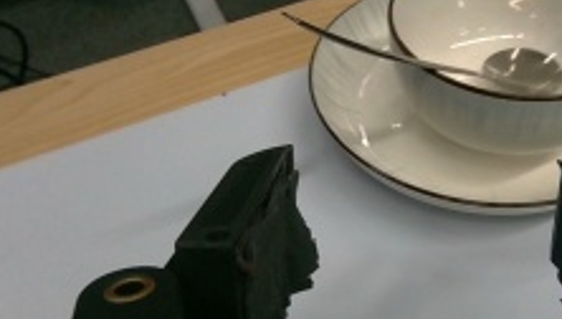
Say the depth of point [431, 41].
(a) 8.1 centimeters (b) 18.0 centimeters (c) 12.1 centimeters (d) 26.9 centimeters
d
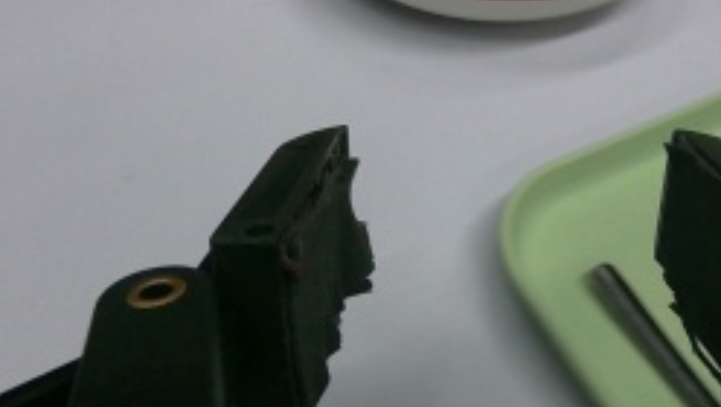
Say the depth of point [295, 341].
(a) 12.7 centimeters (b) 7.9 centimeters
b
